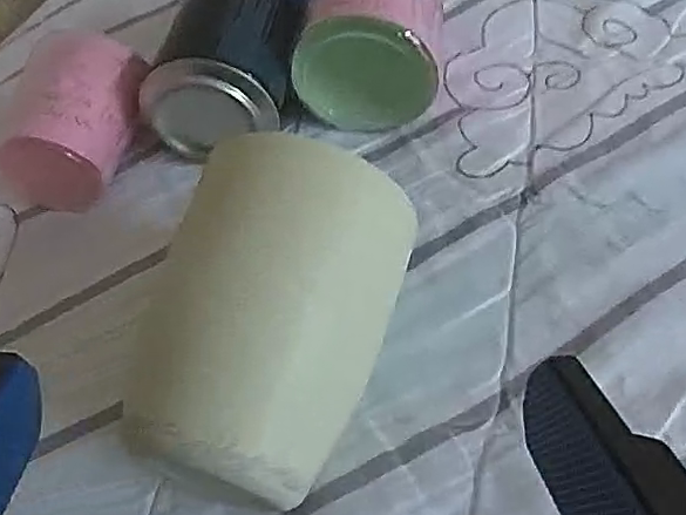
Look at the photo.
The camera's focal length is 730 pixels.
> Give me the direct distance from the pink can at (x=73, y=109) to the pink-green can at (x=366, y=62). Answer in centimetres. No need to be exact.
13 centimetres
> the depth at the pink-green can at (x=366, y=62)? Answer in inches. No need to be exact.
12 inches
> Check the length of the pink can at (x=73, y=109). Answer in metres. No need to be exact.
0.09 metres
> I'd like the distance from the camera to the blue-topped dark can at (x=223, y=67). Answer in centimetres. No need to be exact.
30 centimetres
